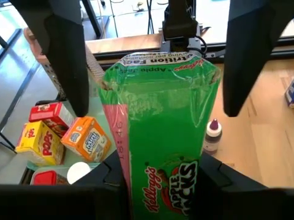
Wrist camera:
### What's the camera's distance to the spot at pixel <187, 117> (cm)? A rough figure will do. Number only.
6

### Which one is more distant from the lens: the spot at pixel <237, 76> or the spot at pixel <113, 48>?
spot at pixel <113, 48>

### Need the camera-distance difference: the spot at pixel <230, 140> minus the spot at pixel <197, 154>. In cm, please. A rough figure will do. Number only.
39

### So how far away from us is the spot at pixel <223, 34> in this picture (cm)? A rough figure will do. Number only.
66

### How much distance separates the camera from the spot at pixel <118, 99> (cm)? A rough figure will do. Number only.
6

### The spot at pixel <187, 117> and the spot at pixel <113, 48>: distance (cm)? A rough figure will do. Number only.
72

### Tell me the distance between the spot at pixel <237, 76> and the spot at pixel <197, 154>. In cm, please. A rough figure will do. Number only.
5

